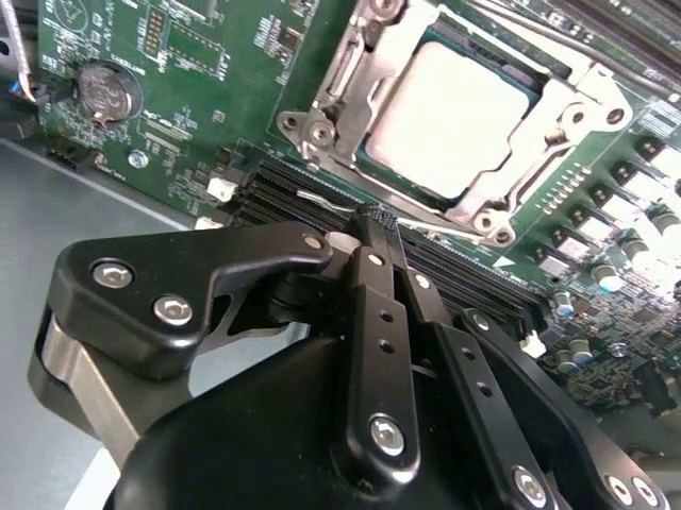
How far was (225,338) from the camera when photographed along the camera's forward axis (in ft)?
0.34

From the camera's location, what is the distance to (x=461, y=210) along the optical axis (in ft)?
0.52

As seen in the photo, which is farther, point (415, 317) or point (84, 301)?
point (415, 317)

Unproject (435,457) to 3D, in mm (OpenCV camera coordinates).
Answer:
(17, 36, 73)

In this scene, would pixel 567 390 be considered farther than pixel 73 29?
Yes

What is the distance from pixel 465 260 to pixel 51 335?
0.15 metres

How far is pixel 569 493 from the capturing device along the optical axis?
0.08 metres

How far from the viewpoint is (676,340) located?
185 mm

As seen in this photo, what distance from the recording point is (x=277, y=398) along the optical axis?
2.78 inches

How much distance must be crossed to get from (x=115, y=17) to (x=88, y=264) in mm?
114

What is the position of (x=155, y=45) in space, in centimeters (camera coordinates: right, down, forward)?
(-6.5, -7.3, 14.7)

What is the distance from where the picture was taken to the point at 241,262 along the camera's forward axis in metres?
0.10

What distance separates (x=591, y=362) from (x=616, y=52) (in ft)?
0.47

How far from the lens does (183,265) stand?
85mm

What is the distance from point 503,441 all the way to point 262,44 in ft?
0.44

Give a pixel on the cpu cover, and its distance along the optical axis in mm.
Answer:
(358, 69), 134 mm

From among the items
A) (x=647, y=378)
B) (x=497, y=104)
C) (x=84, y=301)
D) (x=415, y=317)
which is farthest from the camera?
(x=647, y=378)

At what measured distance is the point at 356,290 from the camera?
102mm

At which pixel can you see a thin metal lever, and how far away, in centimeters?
[319,199], 16.9 centimeters
